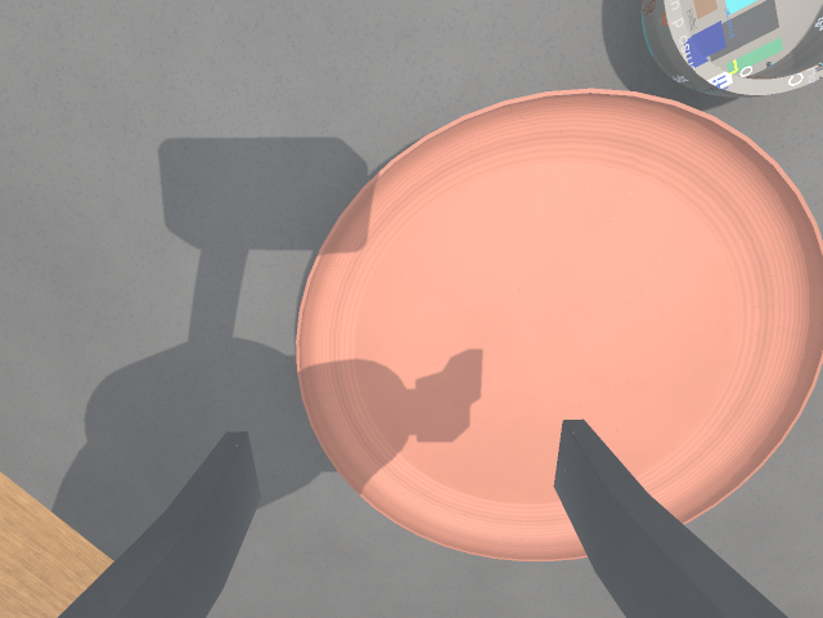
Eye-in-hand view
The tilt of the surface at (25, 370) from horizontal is 0°.
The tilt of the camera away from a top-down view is 20°.
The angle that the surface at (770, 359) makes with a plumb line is 64°.
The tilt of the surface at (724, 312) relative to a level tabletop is 0°.
